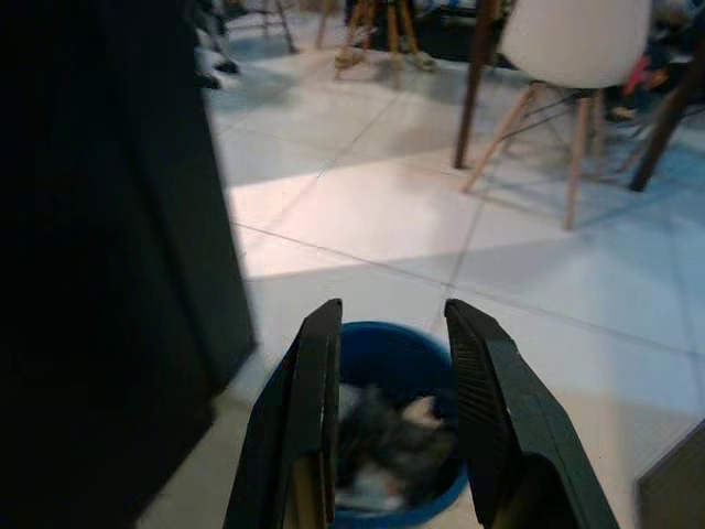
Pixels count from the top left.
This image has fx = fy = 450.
So how far away from us is the bin seen at (391,424) in this picture? approx. 63.3 cm
How far back from the lens is pixel (594,489)? approx. 6.4 cm
Check whether pixel (151,504) lies at a greater depth than pixel (459,247). Reply YES or NO. NO
Say the depth of pixel (248,301). approx. 88.6 cm
